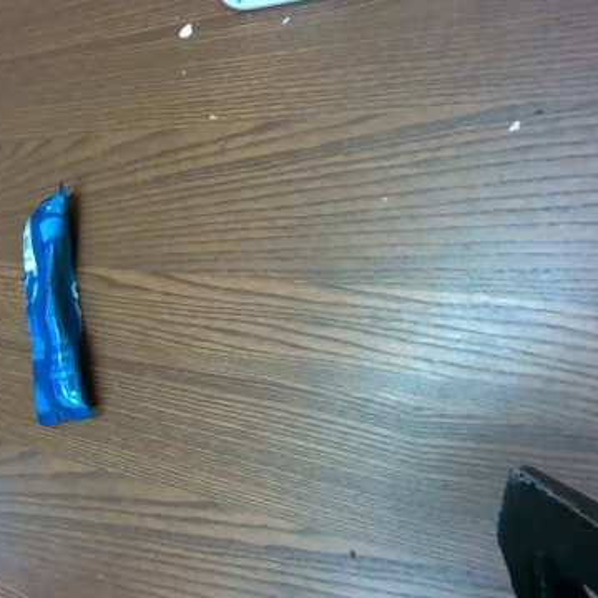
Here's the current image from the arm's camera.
Determine the physical width of the blue packet located at column 50, row 281. Report lengths in centimeters.

about 4.1 cm

How long is it, the blue packet located at column 50, row 281 (centimeters)?

about 18.5 cm

